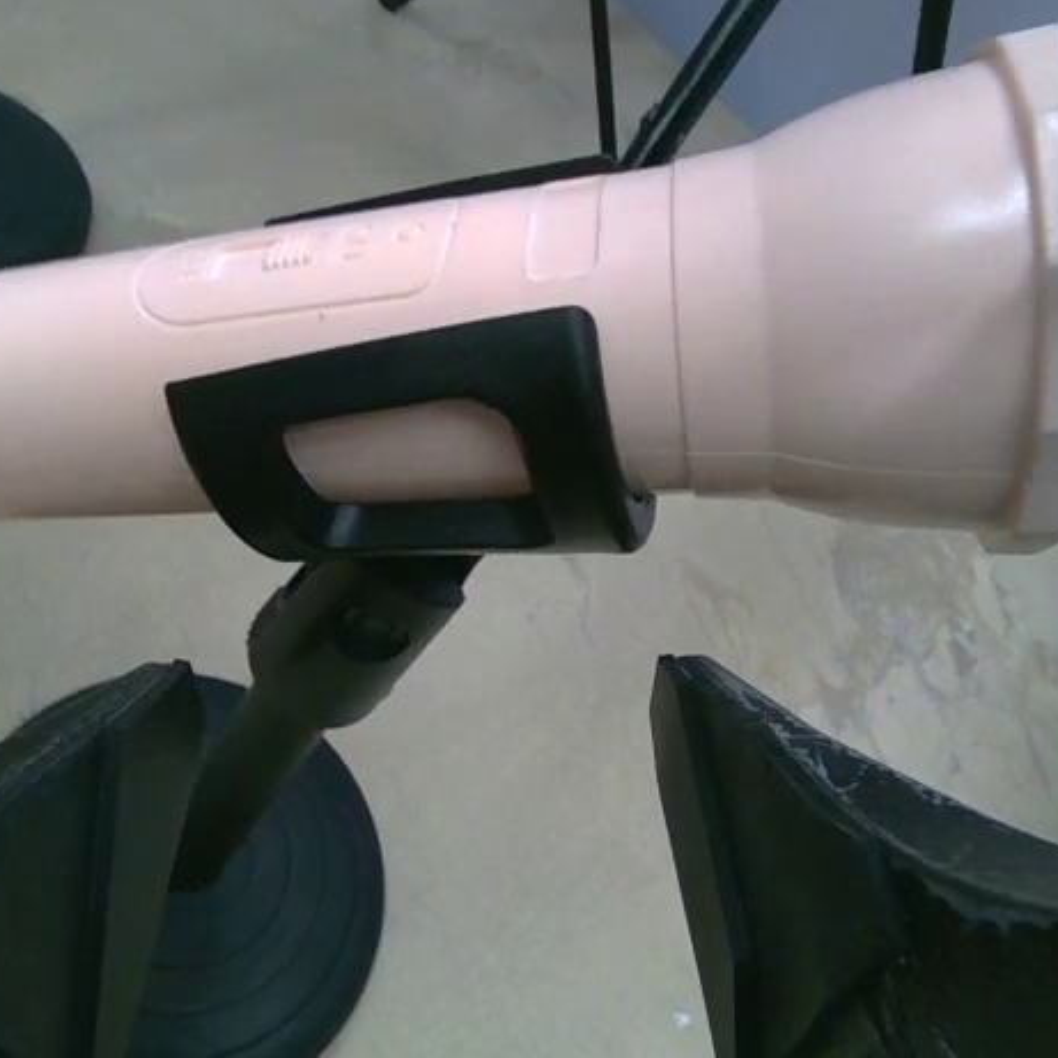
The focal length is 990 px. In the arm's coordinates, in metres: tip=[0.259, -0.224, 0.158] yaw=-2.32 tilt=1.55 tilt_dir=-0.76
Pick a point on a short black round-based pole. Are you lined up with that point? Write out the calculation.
Short black round-based pole: pixel (281, 726)
Spot straight below the gripper: (426, 683)
Gap right in the image: about -0.016 m
Gap up in the image: about 0.004 m
Image right, in the arm's axes = (cos(yaw), sin(yaw)) = (cos(-2.32), sin(-2.32)) = (-0.681, -0.732)
Image up, in the arm's axes = (-sin(yaw), cos(yaw)) = (0.732, -0.681)
Move = gap right * image right + gap up * image up = -0.016 * (-0.681, -0.732) + 0.004 * (0.732, -0.681) = (0.014, 0.009) m
New position = tip + move = (0.259, -0.224) + (0.014, 0.009) = (0.273, -0.215) m
Length of the move = sqrt(0.014^2 + 0.009^2) = 0.017 m
Lined up (within 0.02 m)? 0.017 < 0.02, so yes
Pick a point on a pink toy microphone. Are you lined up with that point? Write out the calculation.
Pink toy microphone: pixel (409, 285)
Spot straight below the gripper: (426, 683)
Gap right in the image: about -0.027 m
Gap up in the image: about 0.003 m
Image right, in the arm's axes = (cos(yaw), sin(yaw)) = (cos(-2.32), sin(-2.32)) = (-0.681, -0.732)
Image up, in the arm's axes = (-sin(yaw), cos(yaw)) = (0.732, -0.681)
Move = gap right * image right + gap up * image up = -0.027 * (-0.681, -0.732) + 0.003 * (0.732, -0.681) = (0.021, 0.018) m
New position = tip + move = (0.259, -0.224) + (0.021, 0.018) = (0.280, -0.206) m
Length of the move = sqrt(0.021^2 + 0.018^2) = 0.028 m
Lined up (within 0.02 m)? 0.028 >= 0.02, so no
